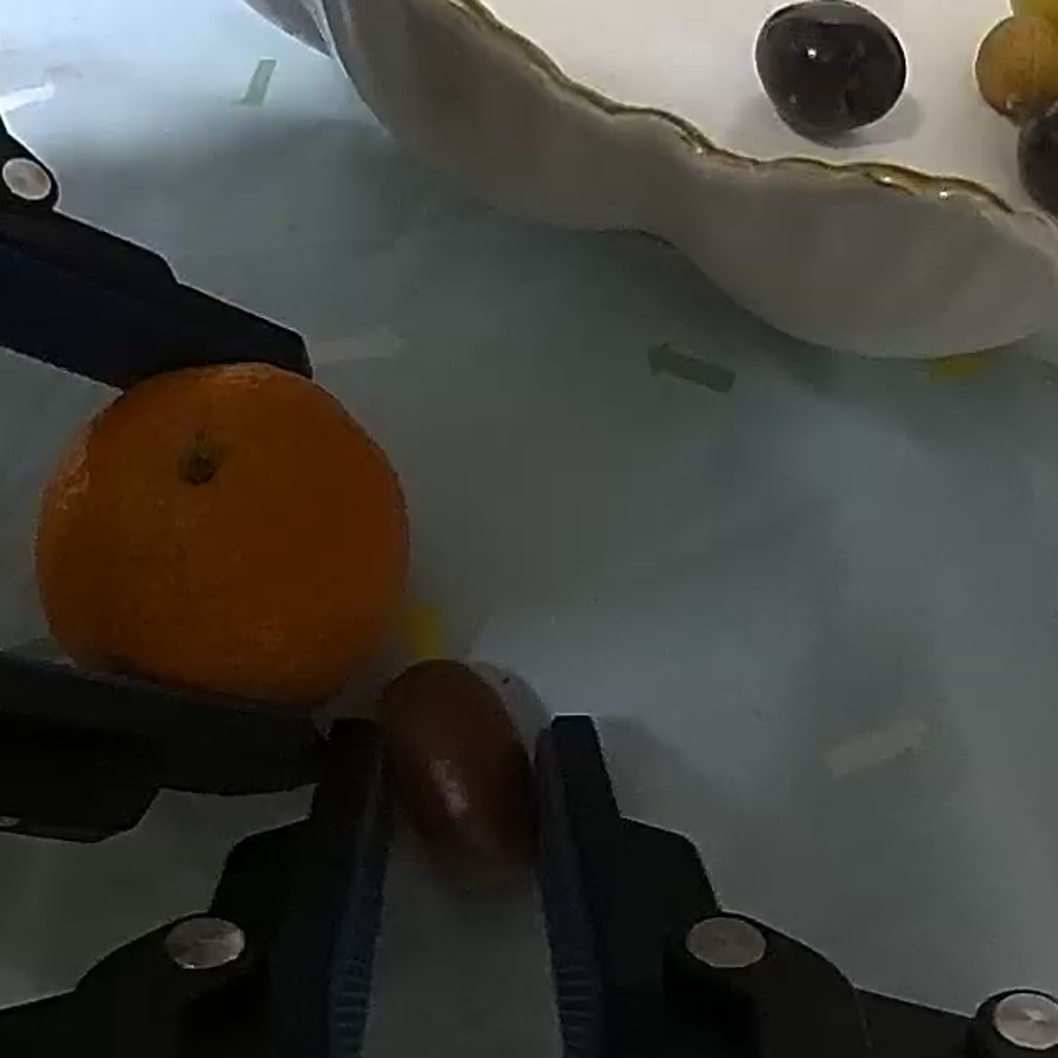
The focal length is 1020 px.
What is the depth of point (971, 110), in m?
0.19
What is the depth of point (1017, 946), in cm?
11.4
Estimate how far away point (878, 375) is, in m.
0.16
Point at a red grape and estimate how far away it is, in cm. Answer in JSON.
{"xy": [459, 770], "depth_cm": 11.4}
